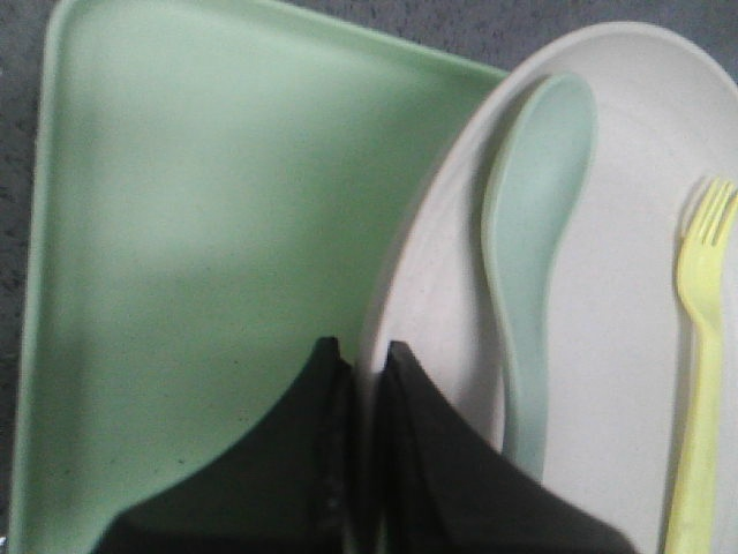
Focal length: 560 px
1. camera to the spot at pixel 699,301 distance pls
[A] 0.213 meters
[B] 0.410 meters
A
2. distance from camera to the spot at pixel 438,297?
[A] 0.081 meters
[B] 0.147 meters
B
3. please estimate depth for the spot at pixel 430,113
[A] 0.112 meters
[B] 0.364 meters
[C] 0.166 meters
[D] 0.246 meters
D
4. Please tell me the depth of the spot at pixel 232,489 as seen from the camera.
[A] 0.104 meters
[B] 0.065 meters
B
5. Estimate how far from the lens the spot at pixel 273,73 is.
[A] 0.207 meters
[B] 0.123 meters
A
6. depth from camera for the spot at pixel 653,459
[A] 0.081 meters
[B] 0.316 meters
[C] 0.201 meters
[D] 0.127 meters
C
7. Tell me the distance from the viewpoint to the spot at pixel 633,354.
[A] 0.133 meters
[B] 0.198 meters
B
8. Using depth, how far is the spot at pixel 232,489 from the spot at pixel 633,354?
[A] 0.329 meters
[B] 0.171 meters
B
